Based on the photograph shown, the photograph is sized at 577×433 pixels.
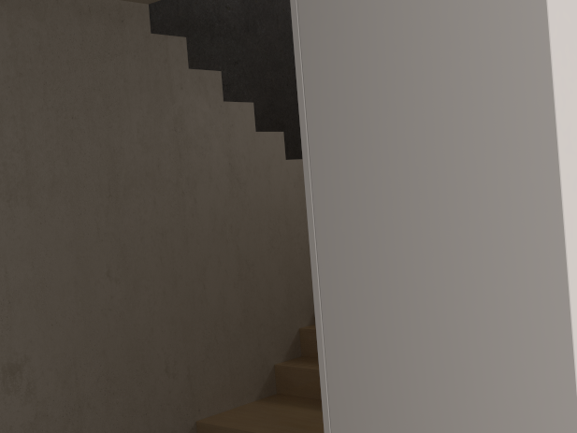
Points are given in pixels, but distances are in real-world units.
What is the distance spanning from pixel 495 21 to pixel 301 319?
399cm

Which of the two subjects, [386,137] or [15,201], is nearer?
[386,137]

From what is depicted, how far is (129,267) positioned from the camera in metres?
4.39

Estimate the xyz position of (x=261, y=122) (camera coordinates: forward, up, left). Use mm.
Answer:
(6277, 709, 205)

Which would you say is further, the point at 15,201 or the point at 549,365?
the point at 15,201

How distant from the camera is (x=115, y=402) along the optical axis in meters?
4.30

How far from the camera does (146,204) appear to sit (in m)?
4.48

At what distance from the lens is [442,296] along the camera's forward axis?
1620 mm

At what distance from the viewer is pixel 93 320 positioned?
421 cm

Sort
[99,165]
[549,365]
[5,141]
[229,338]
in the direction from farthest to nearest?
[229,338] → [99,165] → [5,141] → [549,365]

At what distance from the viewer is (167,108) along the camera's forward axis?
15.1ft

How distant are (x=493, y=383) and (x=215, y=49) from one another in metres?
4.75

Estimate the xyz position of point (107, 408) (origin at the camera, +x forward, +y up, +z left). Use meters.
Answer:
(4.26, -0.97, 0.92)

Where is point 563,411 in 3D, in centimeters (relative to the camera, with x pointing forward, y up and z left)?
(147, -34, -49)

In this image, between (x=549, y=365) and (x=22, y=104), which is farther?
(x=22, y=104)

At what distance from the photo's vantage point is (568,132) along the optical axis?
4.80 ft

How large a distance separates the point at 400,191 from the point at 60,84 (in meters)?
2.86

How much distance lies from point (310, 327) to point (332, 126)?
3.64m

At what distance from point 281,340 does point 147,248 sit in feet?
3.87

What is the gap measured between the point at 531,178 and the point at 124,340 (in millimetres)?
3230

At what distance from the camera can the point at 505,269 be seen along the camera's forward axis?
152 centimetres

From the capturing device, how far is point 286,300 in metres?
5.25

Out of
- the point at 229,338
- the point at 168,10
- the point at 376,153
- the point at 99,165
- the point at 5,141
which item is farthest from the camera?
the point at 168,10
